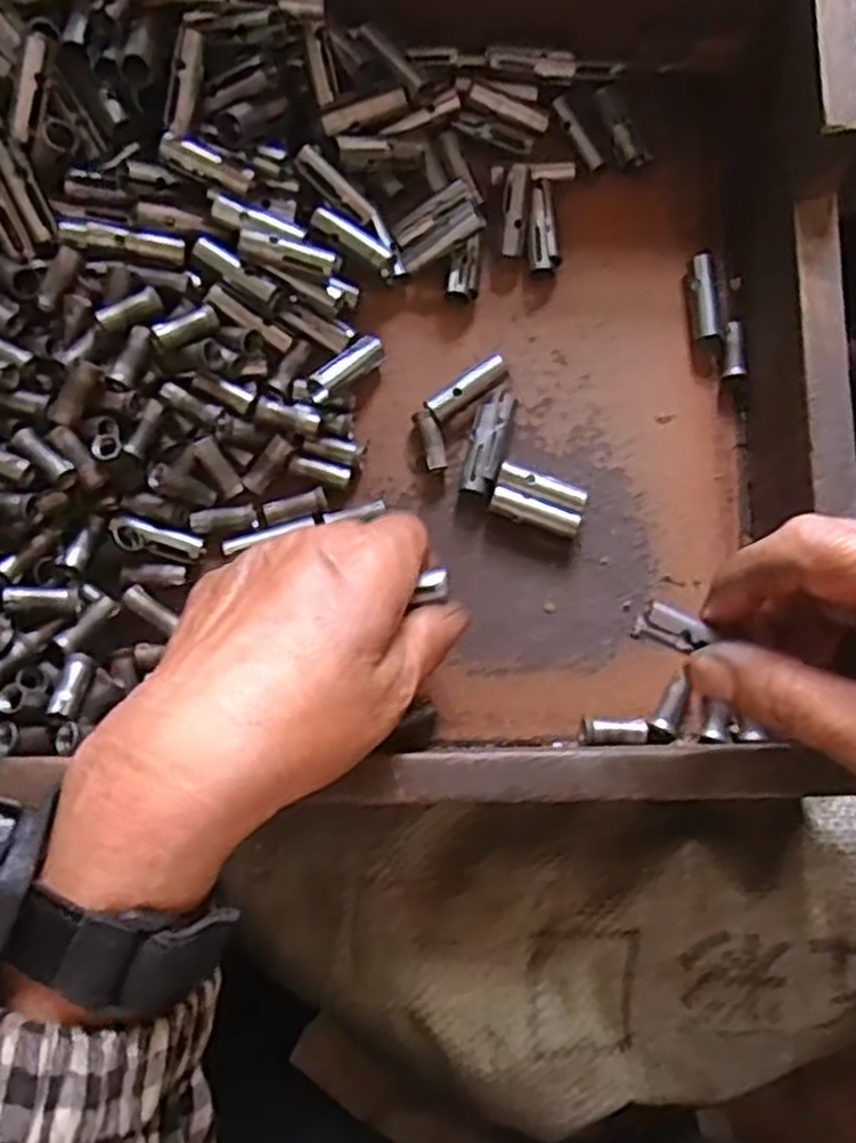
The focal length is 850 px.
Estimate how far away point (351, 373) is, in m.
0.34
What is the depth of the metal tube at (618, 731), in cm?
33.4
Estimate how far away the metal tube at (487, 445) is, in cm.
35.0
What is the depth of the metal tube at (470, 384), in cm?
35.3
